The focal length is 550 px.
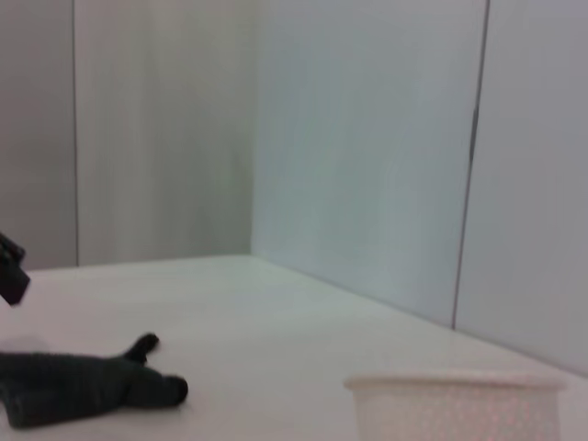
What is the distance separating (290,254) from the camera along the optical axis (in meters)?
0.79

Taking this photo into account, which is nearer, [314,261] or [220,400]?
[220,400]

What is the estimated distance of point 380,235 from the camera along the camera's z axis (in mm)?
668

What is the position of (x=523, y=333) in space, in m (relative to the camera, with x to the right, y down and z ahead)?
(0.211, 0.105, 0.530)

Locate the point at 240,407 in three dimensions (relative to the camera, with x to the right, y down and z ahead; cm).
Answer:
(-4.2, 12.9, 39.0)

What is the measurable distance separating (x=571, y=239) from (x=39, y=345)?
466mm

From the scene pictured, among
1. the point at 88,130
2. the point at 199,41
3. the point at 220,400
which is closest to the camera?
the point at 220,400

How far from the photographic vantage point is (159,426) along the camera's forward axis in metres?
0.36

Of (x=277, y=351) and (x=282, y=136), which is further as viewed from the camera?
(x=282, y=136)

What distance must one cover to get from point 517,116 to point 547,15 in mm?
91

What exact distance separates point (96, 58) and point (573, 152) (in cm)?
144.6

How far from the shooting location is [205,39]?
1.24 meters

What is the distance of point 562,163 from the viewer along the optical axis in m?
0.49

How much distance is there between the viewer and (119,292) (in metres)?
0.64

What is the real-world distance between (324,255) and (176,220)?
0.72 m

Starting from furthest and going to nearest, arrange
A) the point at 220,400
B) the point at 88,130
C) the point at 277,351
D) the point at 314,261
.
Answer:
the point at 88,130 → the point at 314,261 → the point at 277,351 → the point at 220,400

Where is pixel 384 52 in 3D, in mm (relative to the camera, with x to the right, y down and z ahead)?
(99, -199, 657)

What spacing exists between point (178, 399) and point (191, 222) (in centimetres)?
97.8

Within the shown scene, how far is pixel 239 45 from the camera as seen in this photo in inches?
45.50

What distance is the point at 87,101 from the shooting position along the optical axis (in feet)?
5.41

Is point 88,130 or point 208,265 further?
point 88,130

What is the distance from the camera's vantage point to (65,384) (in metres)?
0.36

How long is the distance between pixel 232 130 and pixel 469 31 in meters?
0.67
